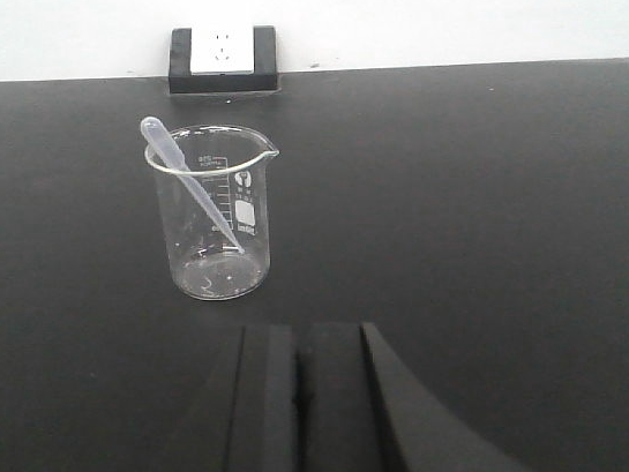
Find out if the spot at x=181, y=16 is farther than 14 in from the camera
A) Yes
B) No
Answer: A) Yes
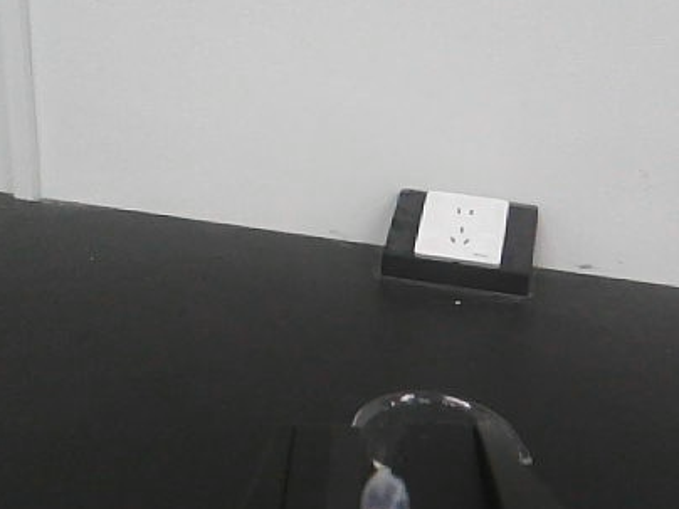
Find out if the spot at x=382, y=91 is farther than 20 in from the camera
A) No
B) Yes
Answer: B) Yes
